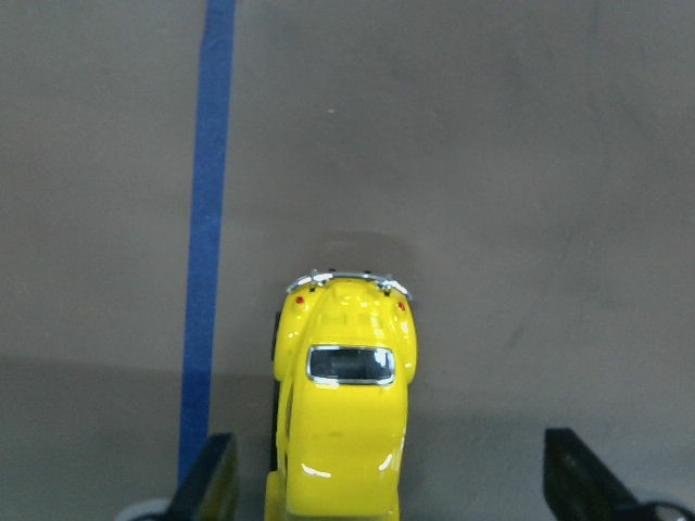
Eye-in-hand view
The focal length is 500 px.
Input: Estimate the camera's range to the car @ (345, 337). Measure in millimetres.
Output: 147 millimetres.
Input: Please report the left/right offset of the car @ (345, 337) from the gripper. Measure in millimetres.
Output: 13 millimetres left.
Input: Is it an upward or downward move in the gripper's image to point at the car @ (345, 337)?
Output: Up.
